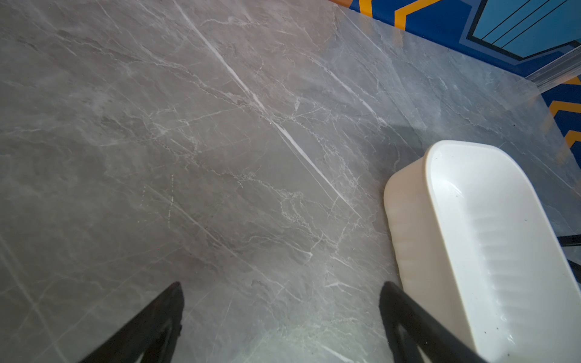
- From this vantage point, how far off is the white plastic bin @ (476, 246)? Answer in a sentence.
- The z-distance from the camera to the white plastic bin @ (476, 246) is 0.261 m.
